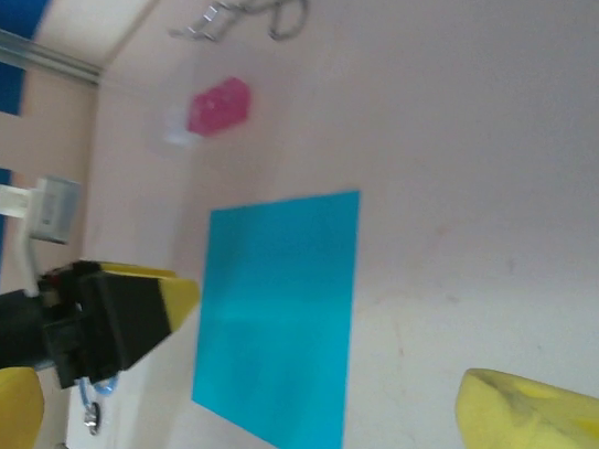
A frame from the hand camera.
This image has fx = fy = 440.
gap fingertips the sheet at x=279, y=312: 26 cm.
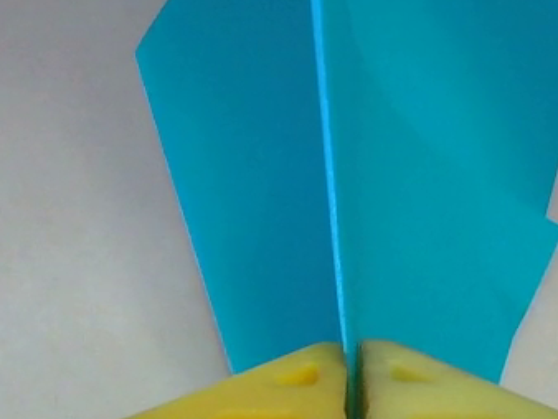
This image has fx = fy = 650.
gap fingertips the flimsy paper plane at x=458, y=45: 8 cm.
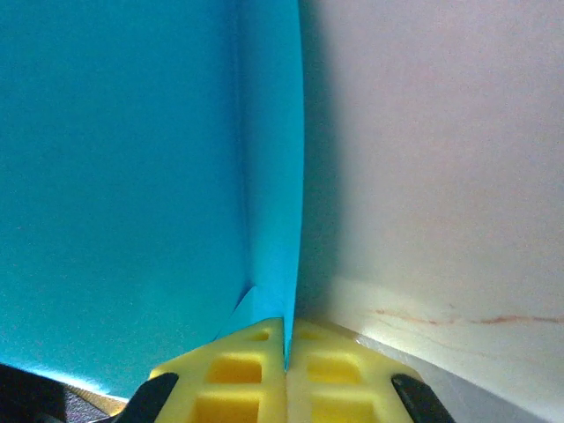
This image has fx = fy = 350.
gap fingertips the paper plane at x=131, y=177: 6 cm.
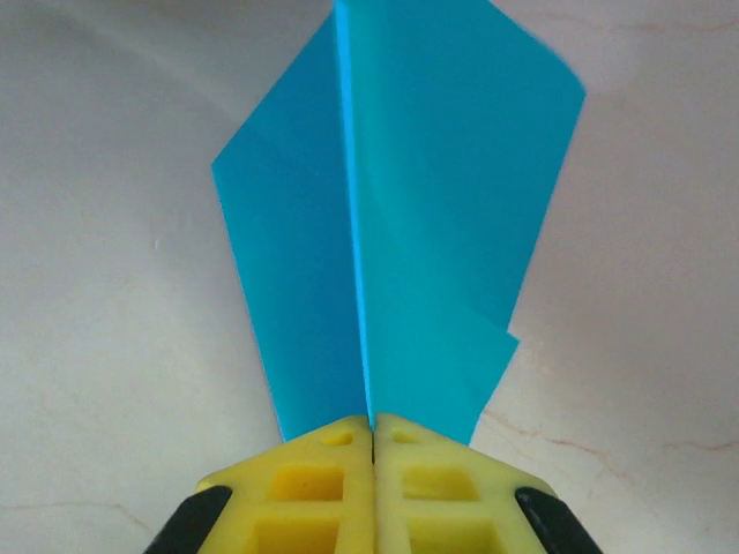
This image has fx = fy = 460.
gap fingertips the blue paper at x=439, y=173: 9 cm.
